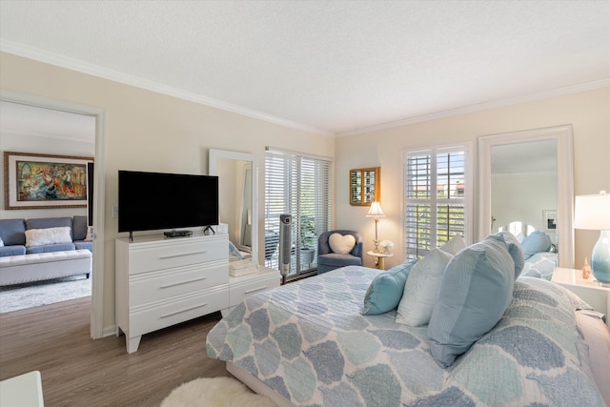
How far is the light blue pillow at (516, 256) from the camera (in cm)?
159.4
